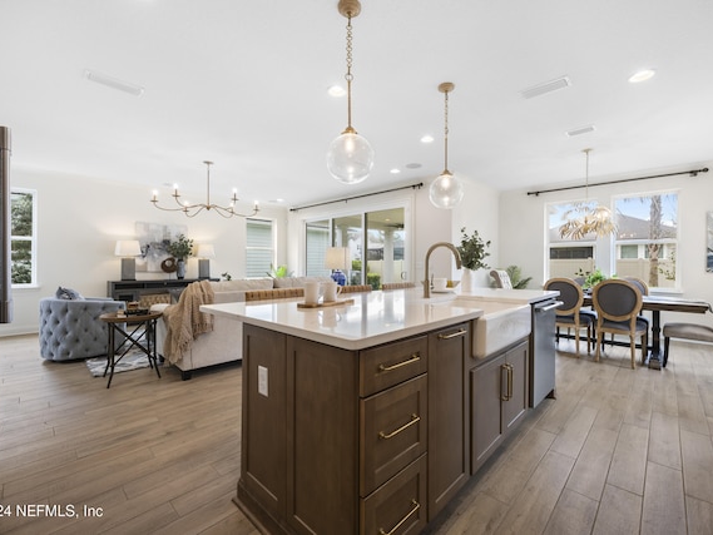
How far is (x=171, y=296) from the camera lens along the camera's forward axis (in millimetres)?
5874

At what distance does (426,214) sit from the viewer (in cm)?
574

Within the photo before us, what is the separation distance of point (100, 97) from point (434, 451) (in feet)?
12.6

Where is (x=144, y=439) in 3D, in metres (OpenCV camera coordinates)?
(-1.40, 1.14, 2.29)

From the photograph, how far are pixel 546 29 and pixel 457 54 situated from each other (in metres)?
0.55

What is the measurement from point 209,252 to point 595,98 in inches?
259

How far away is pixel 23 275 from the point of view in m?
5.61

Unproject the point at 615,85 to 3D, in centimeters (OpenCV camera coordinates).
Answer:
(213, -149, 271)

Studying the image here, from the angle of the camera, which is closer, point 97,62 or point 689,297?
point 97,62

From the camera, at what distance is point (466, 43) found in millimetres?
2242

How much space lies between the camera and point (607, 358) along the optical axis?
4075mm

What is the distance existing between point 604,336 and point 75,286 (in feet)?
27.9

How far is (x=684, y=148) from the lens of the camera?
413 cm

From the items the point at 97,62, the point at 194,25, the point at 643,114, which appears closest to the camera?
the point at 194,25

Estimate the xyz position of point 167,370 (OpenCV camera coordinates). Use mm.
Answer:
(-2030, 1107, 3710)

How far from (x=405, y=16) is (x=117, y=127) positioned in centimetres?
339

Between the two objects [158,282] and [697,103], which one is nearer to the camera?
[697,103]

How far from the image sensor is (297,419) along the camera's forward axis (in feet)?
4.41

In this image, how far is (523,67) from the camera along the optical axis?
98.1 inches

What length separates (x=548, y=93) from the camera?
2.87m

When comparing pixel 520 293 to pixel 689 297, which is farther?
pixel 689 297

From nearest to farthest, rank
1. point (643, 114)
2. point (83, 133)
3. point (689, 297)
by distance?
point (643, 114)
point (83, 133)
point (689, 297)

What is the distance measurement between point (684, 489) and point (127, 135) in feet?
18.5
